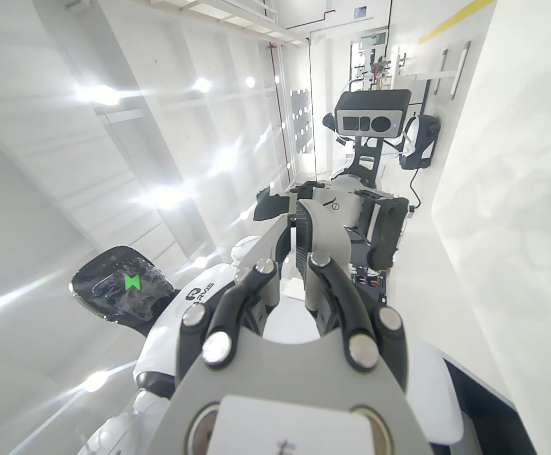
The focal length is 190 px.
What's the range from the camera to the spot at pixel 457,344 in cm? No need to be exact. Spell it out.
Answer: One hundred sixty-three centimetres.
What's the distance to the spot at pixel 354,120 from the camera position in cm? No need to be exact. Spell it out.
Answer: Twenty centimetres.
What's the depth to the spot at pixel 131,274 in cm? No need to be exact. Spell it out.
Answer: Fifty-one centimetres.
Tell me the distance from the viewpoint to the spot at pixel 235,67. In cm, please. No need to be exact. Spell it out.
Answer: Five hundred twenty-two centimetres.
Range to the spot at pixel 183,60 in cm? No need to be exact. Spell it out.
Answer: Four hundred thirteen centimetres.
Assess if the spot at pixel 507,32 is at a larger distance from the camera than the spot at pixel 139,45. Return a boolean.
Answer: False
